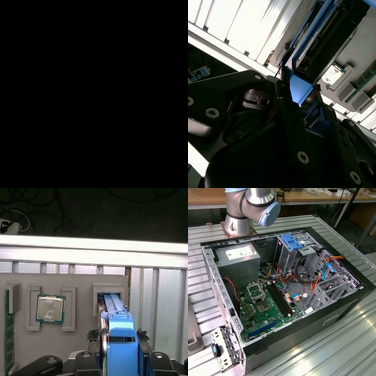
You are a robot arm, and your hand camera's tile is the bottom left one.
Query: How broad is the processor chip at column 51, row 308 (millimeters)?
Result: roughly 36 mm
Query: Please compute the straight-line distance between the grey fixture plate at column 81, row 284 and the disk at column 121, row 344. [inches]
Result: It's about 6 in.
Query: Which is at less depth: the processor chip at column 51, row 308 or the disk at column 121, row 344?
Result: The disk, I think.
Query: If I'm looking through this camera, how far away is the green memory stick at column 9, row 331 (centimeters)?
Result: 26 cm from the camera.
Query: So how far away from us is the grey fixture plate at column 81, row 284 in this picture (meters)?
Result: 0.28 m, roughly.
